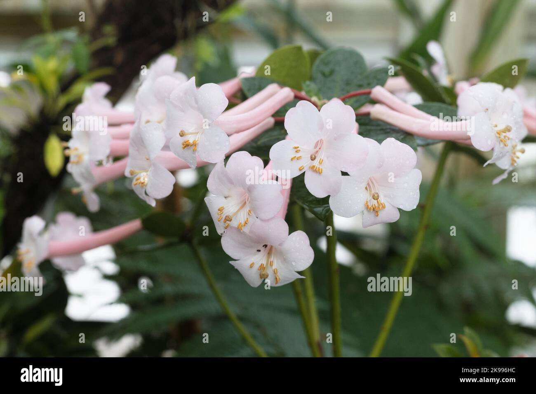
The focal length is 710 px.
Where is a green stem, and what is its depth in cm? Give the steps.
Pixel: (412, 253)
Endpoints: (376, 356), (448, 142)
Size in pixels = sqrt((448 - 376)^2 + (356 - 142)^2) = 226 px
Real size ≈ 13.3 cm
Distance = focal length * real size / size in pixels = 710 * 13.3 / 226 = 41.8 cm
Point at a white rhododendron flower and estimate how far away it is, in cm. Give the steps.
Pixel: (494, 123)
Endpoints: (478, 83), (512, 167)
Size in pixels = sqrt((512 - 478)^2 + (167 - 83)^2) = 91 px
Real size ≈ 4.5 cm
Distance = focal length * real size / size in pixels = 710 * 4.5 / 91 = 35.1 cm
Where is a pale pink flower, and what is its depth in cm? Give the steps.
Pixel: (320, 146)
Endpoints: (307, 188), (337, 99)
Size in pixels = sqrt((337 - 307)^2 + (188 - 99)^2) = 94 px
Real size ≈ 4.3 cm
Distance = focal length * real size / size in pixels = 710 * 4.3 / 94 = 32.5 cm
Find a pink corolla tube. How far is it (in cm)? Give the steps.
Pixel: (94, 240)
Endpoints: (48, 253), (141, 225)
Size in pixels = sqrt((141 - 48)^2 + (253 - 225)^2) = 97 px
Real size ≈ 5.7 cm
Distance = focal length * real size / size in pixels = 710 * 5.7 / 97 = 41.7 cm
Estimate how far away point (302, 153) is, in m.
0.33
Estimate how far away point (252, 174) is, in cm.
32.1
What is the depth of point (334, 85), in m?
0.38
